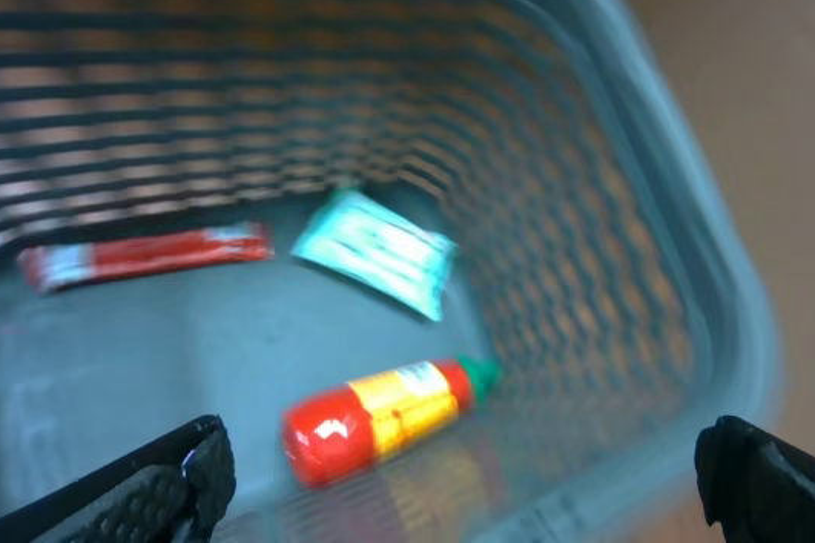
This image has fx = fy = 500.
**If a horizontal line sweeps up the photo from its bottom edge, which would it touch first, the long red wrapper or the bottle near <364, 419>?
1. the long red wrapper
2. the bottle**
2

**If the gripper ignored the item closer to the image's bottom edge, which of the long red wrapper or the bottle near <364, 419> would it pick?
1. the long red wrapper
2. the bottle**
1

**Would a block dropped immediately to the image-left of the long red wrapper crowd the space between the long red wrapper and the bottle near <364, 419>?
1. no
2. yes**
1

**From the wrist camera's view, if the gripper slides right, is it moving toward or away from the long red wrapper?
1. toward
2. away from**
2

